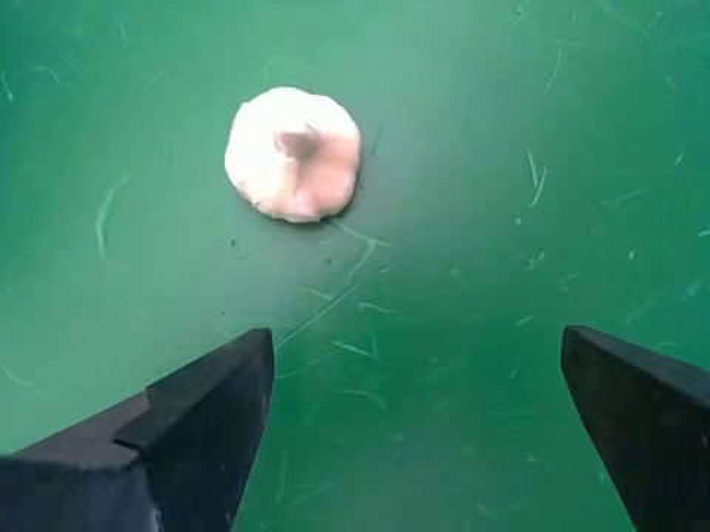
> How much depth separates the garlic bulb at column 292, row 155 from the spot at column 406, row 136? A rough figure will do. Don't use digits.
one inch
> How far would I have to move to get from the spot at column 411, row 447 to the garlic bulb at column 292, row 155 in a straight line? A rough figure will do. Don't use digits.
four inches
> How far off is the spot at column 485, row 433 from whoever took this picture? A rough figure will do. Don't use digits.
six inches
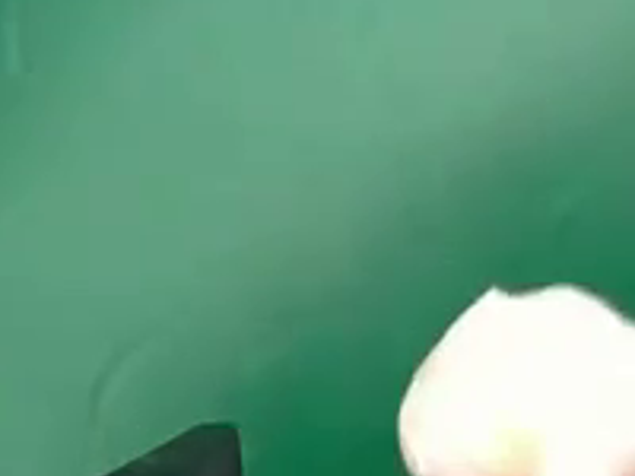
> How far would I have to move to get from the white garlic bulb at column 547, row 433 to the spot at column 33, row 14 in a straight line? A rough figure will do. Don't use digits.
four inches
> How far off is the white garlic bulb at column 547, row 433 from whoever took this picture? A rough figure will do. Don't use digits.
five inches
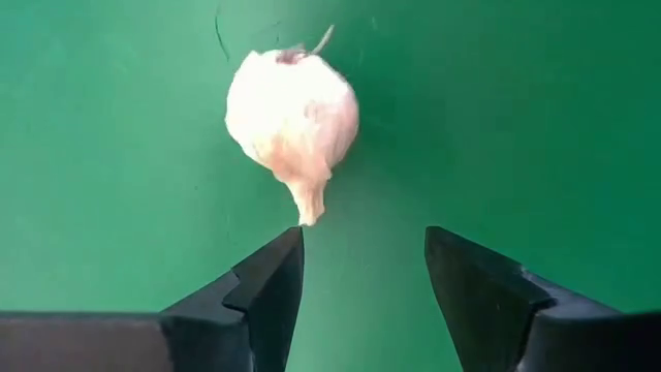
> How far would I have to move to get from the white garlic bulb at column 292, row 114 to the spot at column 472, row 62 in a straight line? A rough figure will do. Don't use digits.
four inches
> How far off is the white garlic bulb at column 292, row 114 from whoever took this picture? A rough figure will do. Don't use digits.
four inches
